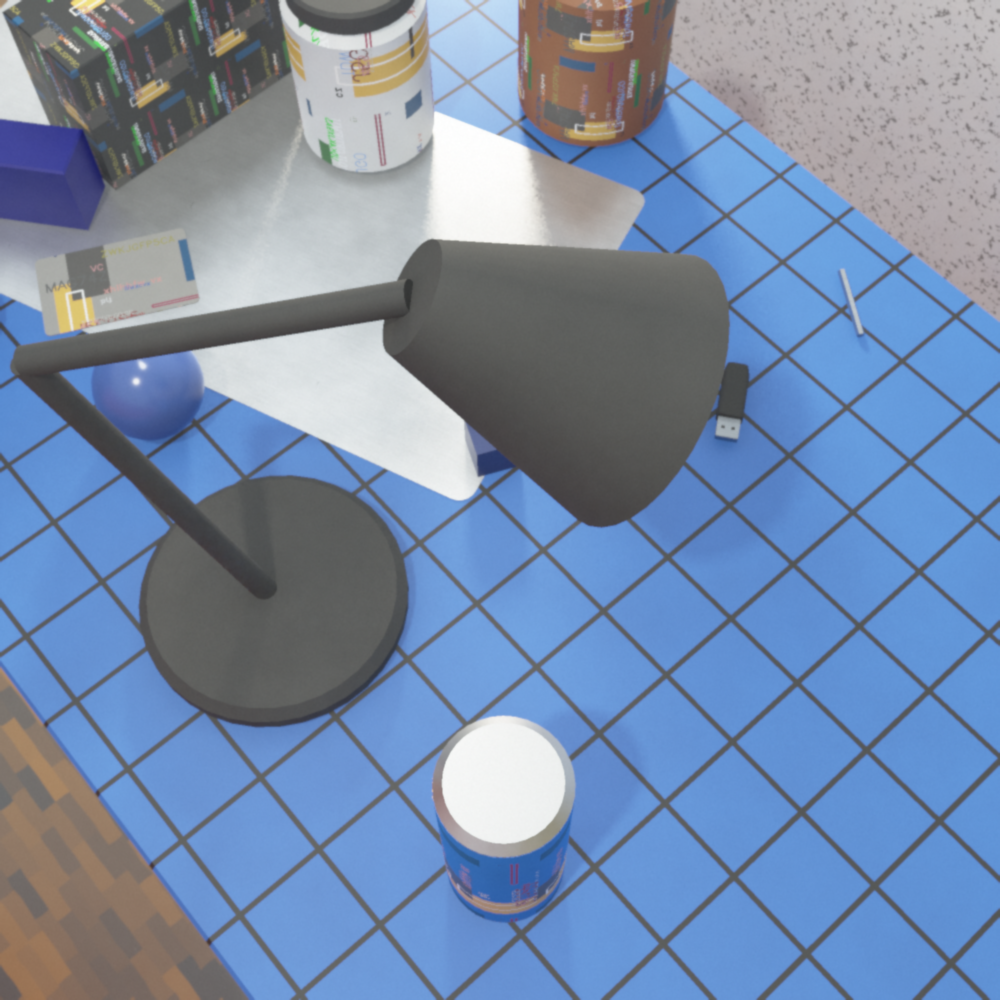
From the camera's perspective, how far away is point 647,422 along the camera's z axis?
1.433ft

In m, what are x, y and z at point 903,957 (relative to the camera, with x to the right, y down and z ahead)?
(0.177, 0.201, 0.602)

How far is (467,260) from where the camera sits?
0.432 m

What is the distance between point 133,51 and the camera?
742mm

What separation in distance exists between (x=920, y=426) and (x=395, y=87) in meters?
0.337

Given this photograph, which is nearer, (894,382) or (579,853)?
(579,853)

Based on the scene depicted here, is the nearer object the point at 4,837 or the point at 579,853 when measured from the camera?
the point at 579,853

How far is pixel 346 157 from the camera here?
0.792 m

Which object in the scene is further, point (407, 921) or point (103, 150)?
point (103, 150)

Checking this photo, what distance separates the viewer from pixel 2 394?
2.428 ft

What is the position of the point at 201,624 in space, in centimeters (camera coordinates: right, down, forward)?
(-14.3, 6.0, 65.8)

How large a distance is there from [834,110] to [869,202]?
0.277 ft

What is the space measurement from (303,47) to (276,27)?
0.094 metres

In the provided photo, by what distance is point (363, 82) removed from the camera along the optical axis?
738mm

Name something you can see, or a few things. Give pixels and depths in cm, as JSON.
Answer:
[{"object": "plug", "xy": [732, 401], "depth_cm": 72.2}, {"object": "can", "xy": [504, 816], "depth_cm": 49.7}]

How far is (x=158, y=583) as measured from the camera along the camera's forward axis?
66.8 centimetres

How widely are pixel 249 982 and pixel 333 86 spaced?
458 millimetres

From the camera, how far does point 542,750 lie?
508mm
